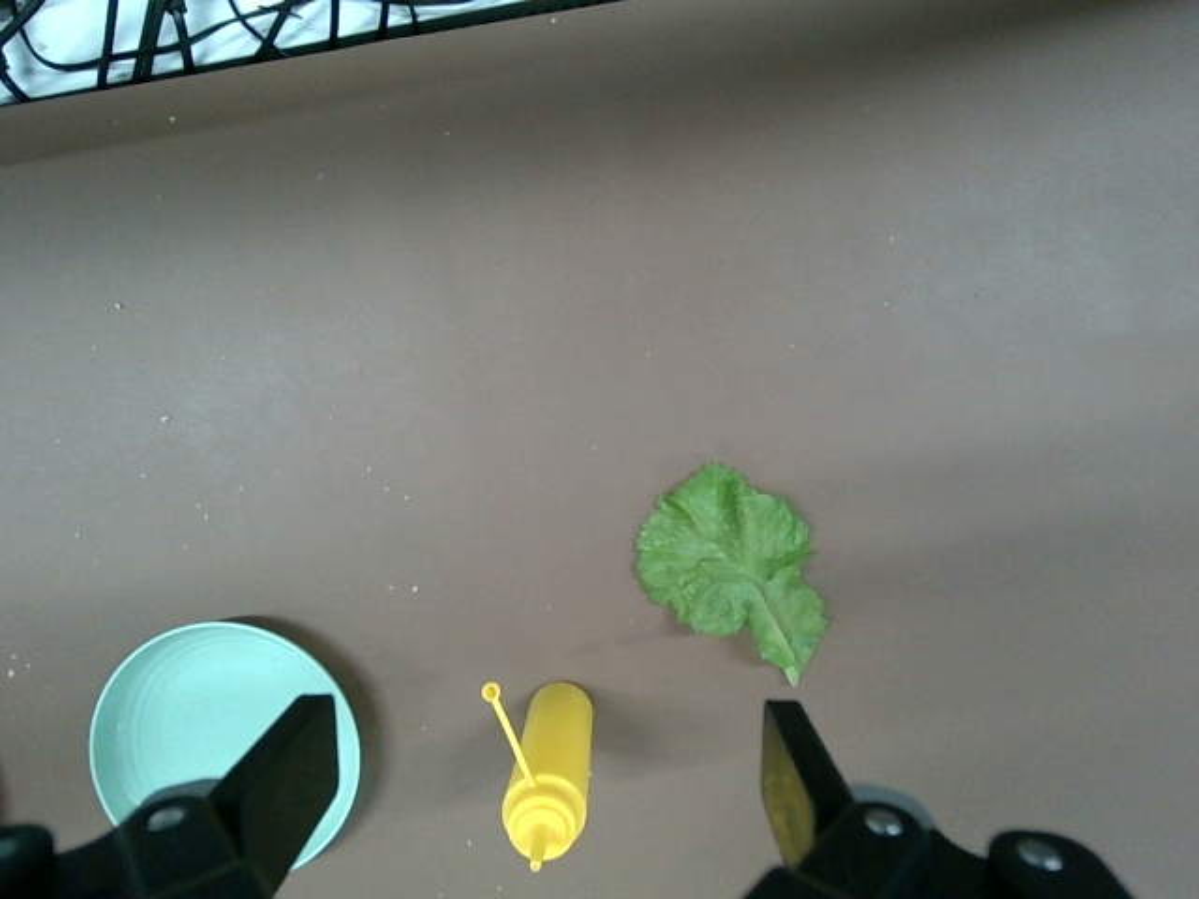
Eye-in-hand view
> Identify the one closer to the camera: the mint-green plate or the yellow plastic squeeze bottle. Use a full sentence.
Of the mint-green plate and the yellow plastic squeeze bottle, the lower depth value goes to the yellow plastic squeeze bottle.
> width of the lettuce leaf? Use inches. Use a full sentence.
The real-world width of the lettuce leaf is close to 5.8 in.
